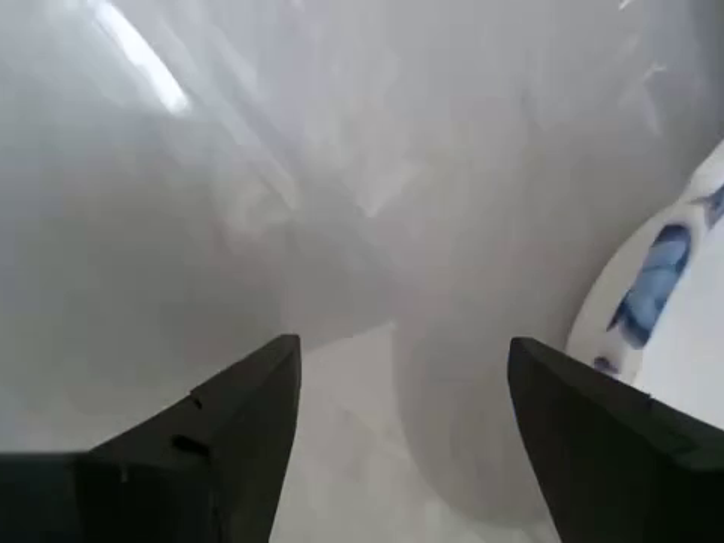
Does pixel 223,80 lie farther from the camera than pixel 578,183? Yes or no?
No
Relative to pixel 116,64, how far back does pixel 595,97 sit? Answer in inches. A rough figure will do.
2 inches
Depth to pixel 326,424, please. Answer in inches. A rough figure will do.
5 inches
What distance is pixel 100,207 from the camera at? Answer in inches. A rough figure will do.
4 inches
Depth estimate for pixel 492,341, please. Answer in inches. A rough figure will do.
6 inches
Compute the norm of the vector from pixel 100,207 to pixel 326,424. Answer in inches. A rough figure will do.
3 inches
